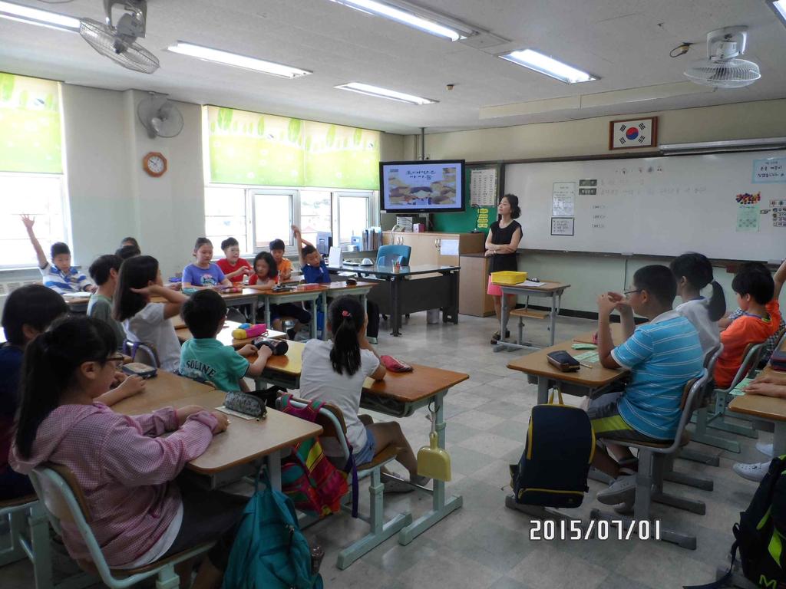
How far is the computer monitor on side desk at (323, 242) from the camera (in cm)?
692.6
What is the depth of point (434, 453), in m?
2.39
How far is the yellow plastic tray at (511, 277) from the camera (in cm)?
575.8
